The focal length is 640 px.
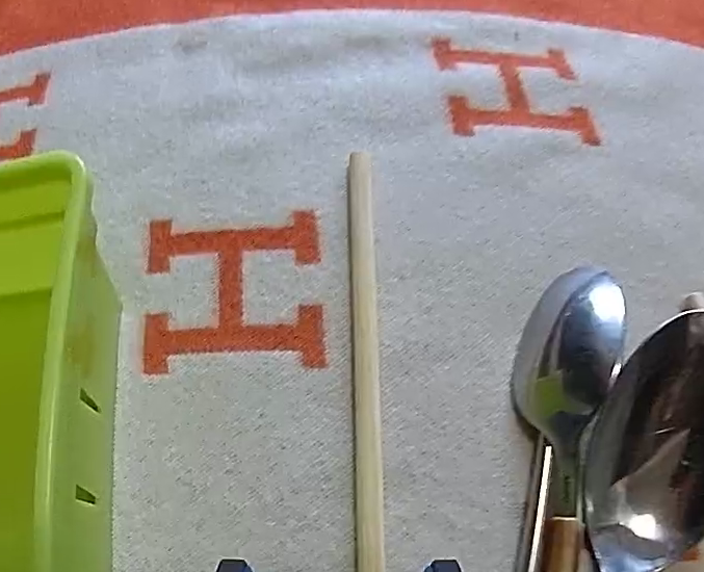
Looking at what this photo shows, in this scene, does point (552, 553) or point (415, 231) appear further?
point (415, 231)

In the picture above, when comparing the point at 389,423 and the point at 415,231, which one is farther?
the point at 415,231

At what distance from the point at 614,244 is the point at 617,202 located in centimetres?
1.5

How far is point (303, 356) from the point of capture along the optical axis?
0.502 ft

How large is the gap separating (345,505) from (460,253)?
7.1 centimetres

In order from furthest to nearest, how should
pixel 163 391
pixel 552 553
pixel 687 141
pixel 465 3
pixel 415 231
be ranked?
pixel 465 3 → pixel 687 141 → pixel 415 231 → pixel 163 391 → pixel 552 553

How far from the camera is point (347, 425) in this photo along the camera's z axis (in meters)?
0.145

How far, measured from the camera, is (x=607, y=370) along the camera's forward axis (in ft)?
0.451

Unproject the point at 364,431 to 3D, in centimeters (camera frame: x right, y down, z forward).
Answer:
(0.3, 3.3, 14.3)

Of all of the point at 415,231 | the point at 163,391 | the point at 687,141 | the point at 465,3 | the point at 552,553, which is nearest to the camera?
the point at 552,553

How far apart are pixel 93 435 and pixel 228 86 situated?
118mm

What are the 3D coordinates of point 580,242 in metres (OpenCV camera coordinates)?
(0.063, -0.014, 0.169)

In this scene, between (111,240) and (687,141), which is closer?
(111,240)

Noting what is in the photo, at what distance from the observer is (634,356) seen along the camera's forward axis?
5.29 inches

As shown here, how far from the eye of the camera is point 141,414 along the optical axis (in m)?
0.146

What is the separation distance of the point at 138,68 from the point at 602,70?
0.508ft

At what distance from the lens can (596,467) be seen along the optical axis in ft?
0.428

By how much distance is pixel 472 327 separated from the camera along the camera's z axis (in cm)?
15.7

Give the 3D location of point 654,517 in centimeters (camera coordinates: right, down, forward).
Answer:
(6.9, 4.9, 12.5)

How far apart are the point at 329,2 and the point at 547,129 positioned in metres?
0.088

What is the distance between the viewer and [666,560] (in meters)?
0.123

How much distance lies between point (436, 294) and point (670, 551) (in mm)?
85

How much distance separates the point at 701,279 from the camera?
0.166m
